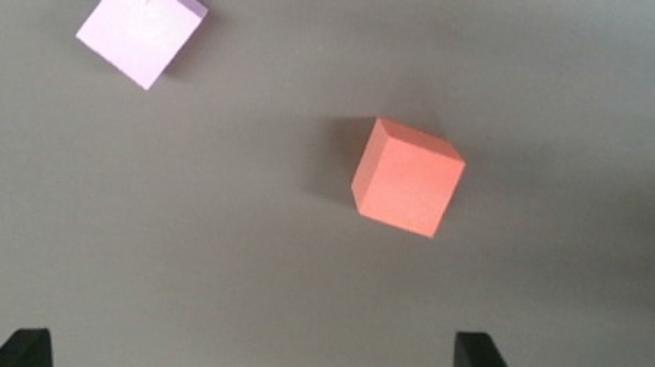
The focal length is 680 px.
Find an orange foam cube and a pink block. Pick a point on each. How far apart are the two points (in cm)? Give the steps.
Orange foam cube: at (408, 172), depth ≈ 48.9 cm
Pink block: at (146, 18), depth ≈ 45.6 cm
Difference across the image ≈ 20.9 cm
Depth difference = 48.9 - 45.6 = 3.3 cm
Straight-line distance = sqrt(difference across the image^2 + depth difference^2) = sqrt(20.9^2 + 3.3^2) = 21.2 cm
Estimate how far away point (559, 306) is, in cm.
59.0
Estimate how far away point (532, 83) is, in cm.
53.7
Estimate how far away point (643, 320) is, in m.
0.597
